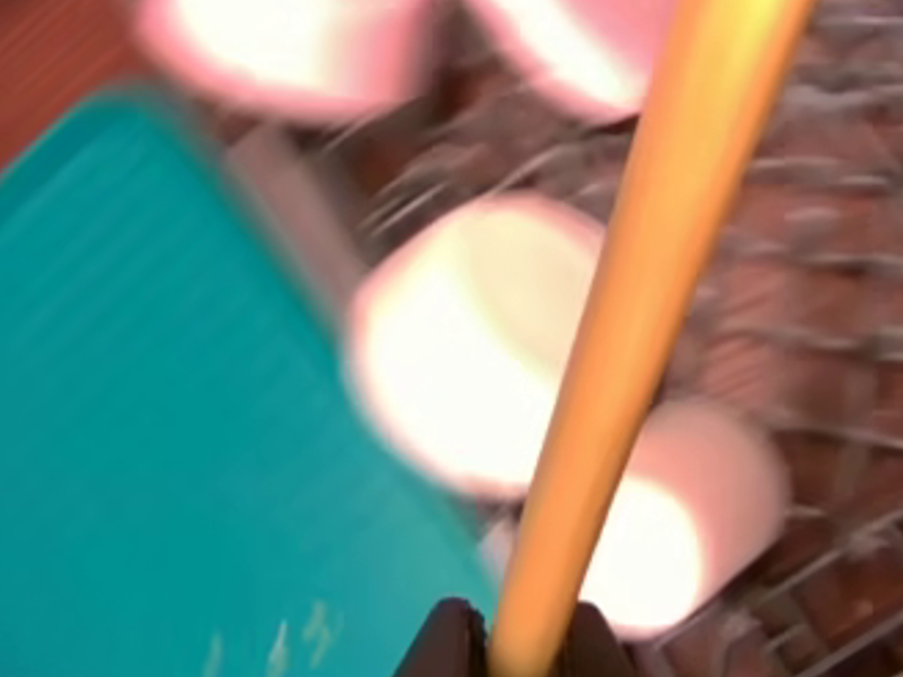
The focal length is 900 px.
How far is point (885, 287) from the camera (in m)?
0.40
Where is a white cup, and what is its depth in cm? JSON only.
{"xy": [469, 304], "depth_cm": 31.8}
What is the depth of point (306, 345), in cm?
46.0
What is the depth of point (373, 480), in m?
0.44
